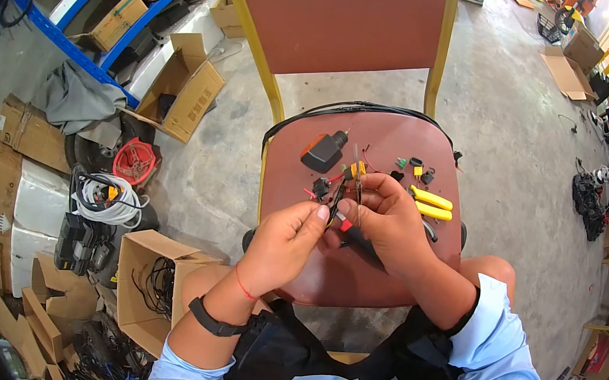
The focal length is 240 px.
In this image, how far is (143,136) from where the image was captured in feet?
3.434

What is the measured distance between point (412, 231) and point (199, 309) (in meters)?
0.271

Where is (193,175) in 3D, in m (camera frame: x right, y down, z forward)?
(-0.520, -0.064, 1.024)

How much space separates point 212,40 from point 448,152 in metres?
1.490

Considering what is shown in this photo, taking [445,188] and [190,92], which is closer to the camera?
[445,188]

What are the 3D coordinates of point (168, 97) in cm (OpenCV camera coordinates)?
(-76.4, -50.3, 109.5)

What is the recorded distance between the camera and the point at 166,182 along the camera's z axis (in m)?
1.060

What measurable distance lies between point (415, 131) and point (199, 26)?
1.319m

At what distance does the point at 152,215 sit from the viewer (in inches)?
34.84

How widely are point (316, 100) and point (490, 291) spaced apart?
93.6 cm

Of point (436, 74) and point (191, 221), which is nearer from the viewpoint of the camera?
point (436, 74)

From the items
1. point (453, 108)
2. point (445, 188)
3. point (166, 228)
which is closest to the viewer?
point (445, 188)

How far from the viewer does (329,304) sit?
0.391 metres

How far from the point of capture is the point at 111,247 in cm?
73.3

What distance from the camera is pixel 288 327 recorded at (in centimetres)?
40.6

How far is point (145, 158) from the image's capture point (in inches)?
42.04

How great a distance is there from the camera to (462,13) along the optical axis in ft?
3.242

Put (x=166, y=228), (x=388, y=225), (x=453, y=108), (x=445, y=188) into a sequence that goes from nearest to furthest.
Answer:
(x=388, y=225) < (x=445, y=188) < (x=453, y=108) < (x=166, y=228)

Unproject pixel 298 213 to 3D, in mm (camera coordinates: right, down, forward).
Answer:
(-7, 26, 261)

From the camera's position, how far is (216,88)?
3.548ft

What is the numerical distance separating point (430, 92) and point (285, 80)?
2.554 feet

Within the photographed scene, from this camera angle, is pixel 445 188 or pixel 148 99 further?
pixel 148 99

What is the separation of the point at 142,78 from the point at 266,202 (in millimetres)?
1097
